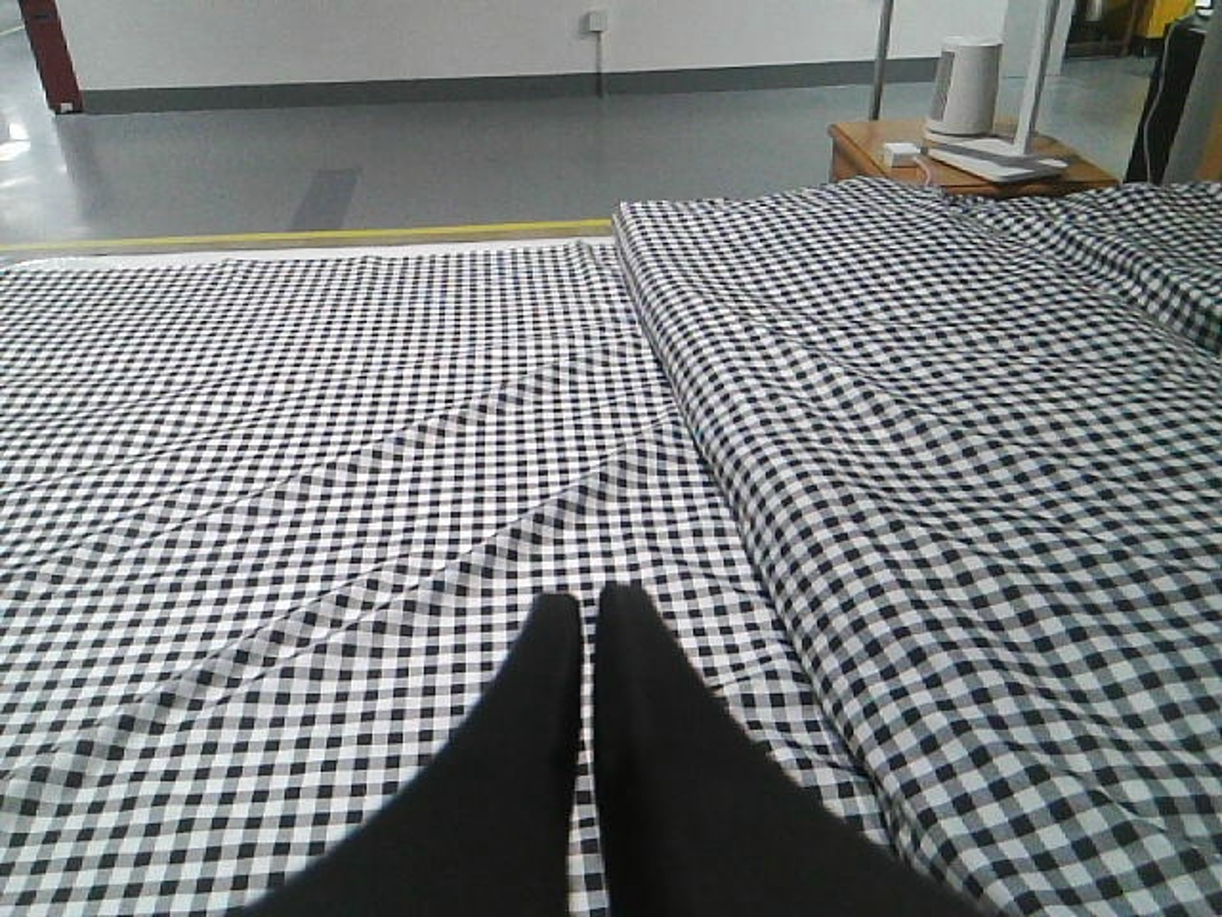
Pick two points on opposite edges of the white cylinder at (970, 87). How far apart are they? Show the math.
Actual size ~ 11.8 cm
Endpoints: (936, 82), (997, 91)
Size in pixels = sqrt((997 - 936)**2 + (91 - 82)**2) = 62 px
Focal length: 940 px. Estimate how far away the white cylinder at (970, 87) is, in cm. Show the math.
Distance = focal length * actual size / size in pixels = 940 * 11.8 / 62 = 178.9 cm
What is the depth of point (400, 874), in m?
0.06
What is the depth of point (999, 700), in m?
0.56
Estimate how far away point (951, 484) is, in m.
0.77
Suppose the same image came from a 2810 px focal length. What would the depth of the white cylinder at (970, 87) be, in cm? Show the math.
Distance = focal length * actual size / size in pixels = 2810 * 11.8 / 62 = 534.8 cm
